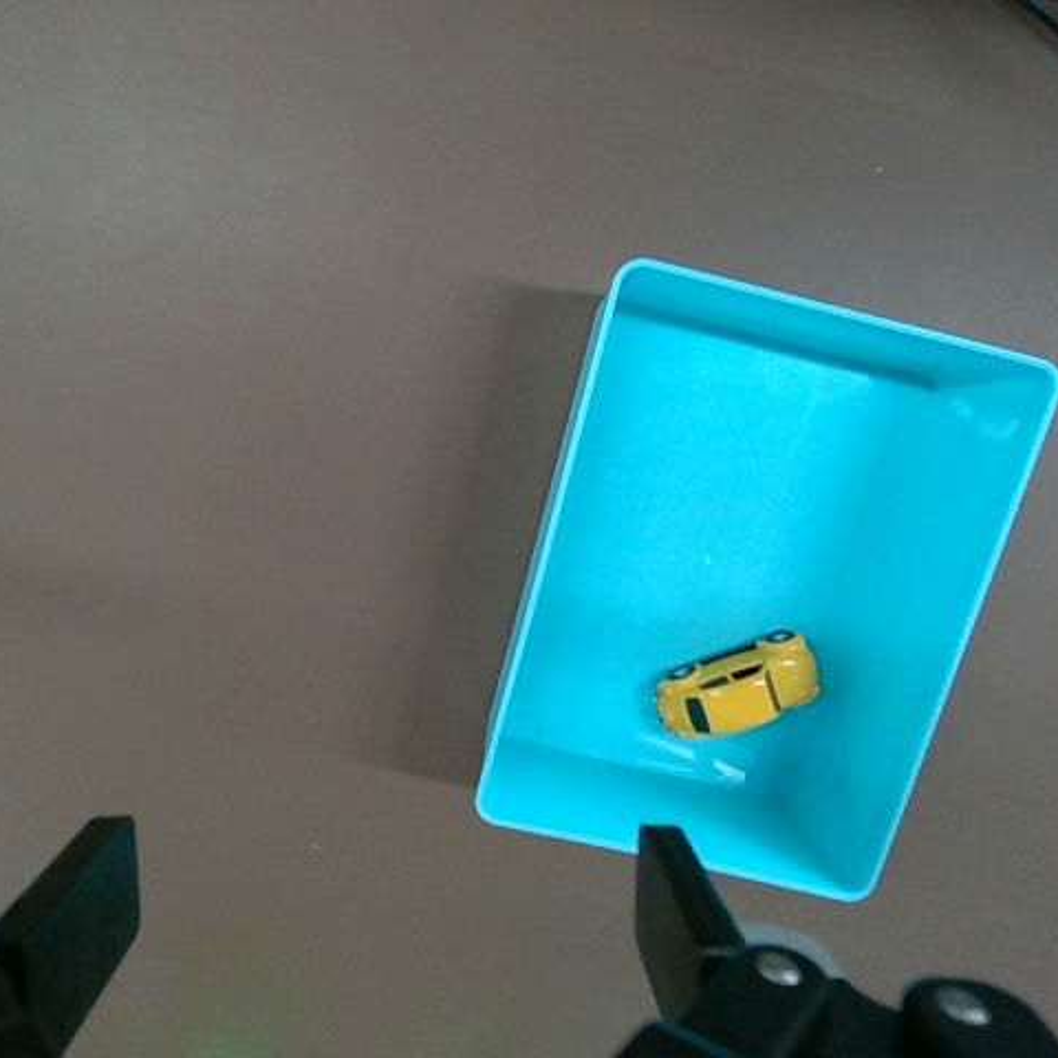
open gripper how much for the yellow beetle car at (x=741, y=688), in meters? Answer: 0.050 m.
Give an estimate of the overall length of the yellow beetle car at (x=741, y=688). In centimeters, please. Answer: 10.3 cm.
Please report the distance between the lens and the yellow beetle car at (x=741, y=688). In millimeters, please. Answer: 543 mm.
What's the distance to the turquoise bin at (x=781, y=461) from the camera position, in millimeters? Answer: 557 mm.
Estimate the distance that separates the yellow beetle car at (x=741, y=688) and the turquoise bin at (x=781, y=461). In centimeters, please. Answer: 15.0 cm.
